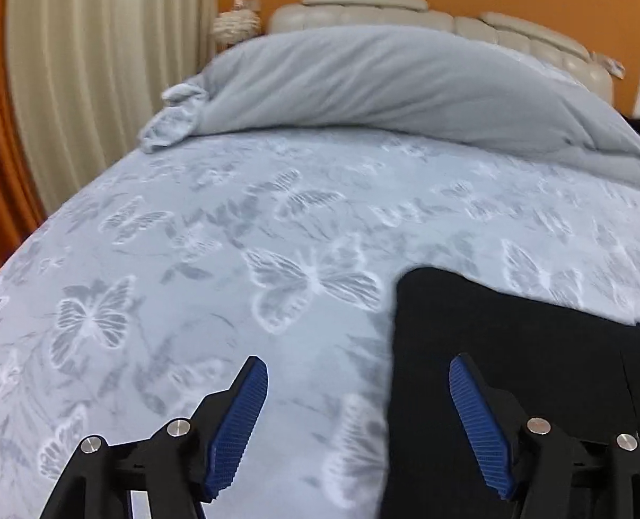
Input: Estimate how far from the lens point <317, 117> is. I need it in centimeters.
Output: Around 69.2 centimeters.
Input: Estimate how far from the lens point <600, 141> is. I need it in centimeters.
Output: Around 63.6 centimeters.
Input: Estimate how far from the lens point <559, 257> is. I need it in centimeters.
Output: Around 37.0 centimeters.
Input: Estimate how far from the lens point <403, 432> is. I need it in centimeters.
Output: Around 18.9 centimeters.
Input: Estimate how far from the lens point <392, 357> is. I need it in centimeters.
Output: Around 24.4 centimeters.
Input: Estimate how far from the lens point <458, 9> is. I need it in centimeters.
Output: Around 119.4 centimeters.
